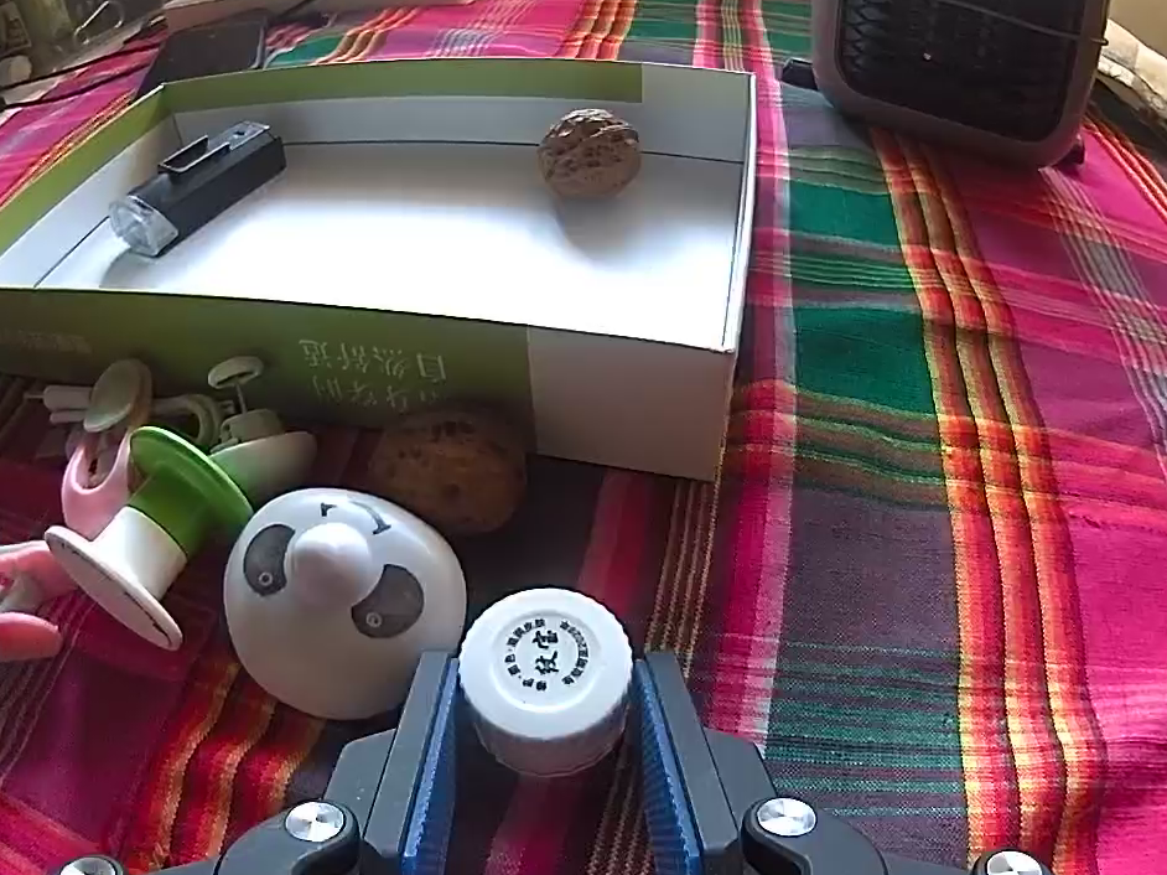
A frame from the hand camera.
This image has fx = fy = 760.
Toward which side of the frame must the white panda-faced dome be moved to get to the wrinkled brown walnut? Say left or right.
right

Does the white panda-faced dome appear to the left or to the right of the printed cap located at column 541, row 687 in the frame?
left

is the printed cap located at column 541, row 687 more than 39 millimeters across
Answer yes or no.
no

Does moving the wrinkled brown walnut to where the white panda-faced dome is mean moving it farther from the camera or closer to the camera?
closer

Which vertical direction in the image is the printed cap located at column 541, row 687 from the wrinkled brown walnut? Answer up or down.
down

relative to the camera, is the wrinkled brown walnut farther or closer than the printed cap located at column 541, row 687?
farther

